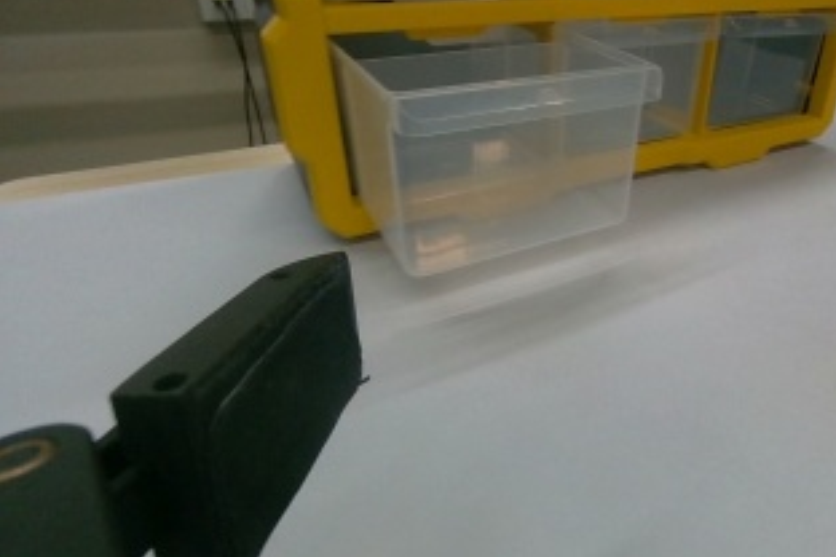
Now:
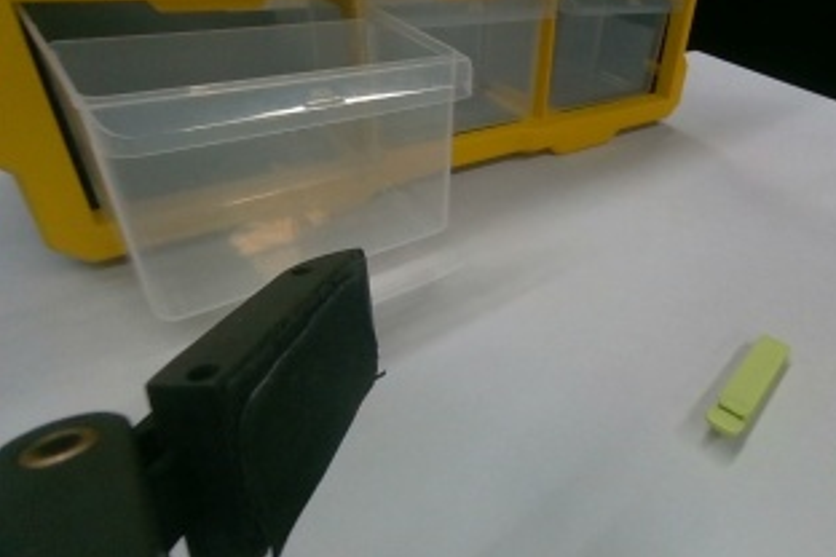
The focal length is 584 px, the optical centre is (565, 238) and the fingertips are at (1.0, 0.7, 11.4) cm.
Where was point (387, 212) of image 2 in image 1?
[571, 208]
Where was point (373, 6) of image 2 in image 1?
[568, 31]
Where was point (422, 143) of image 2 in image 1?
[602, 151]
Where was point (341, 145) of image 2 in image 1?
[529, 154]
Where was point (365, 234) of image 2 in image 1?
[551, 225]
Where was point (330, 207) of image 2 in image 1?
[519, 204]
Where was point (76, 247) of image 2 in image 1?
[339, 224]
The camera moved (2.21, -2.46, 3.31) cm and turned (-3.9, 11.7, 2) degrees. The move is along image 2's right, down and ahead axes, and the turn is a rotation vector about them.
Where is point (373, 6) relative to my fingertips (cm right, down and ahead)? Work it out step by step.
In image 1: (568, 31)
Lens distortion: small
Without the rotation = (568, 31) rotated by (3.9, -11.7, -2) degrees = (437, -18)
Shift in x = 437 - 373 = 64 px
Pixels from centre = 437 - 565 = -128 px
Depth = (focal length × move right - pixels from centre × move ahead) / shift = (584 × 2.21 - (-128) × 3.31) / 64 = (1290.64 - (-423.68)) / 64 = 1714.32 / 64 = 26.8 cm
Right of the camera ≈ -8.9 cm
Down from the camera ≈ -10.7 cm
From the fingertips = (right, down, depth) - fingertips = (-8.9, -10.7, 26.8) - (1.0, 0.7, 11.4) = (-9.9, -11.4, 15.4) cm
Between the fingers? no
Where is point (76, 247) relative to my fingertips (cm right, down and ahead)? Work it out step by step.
In image 1: (339, 224)
Lens distortion: small
Without the rotation = (339, 224) rotated by (3.9, -11.7, -2) degrees = (185, 191)
Shift in x = 185 - 76 = 109 px
Pixels from centre = 185 - 565 = -380 px
Depth = (focal length × move right - pixels from centre × move ahead) / shift = (584 × 2.21 - (-380) × 3.31) / 109 = (1290.64 - (-1257.8)) / 109 = 2548.44 / 109 = 23.4 cm
Right of the camera ≈ -19.9 cm
Down from the camera ≈ 0.4 cm
From the fingertips = (right, down, depth) - fingertips = (-19.9, 0.4, 23.4) - (1.0, 0.7, 11.4) = (-20.9, -0.3, 12.0) cm
Between the fingers? no
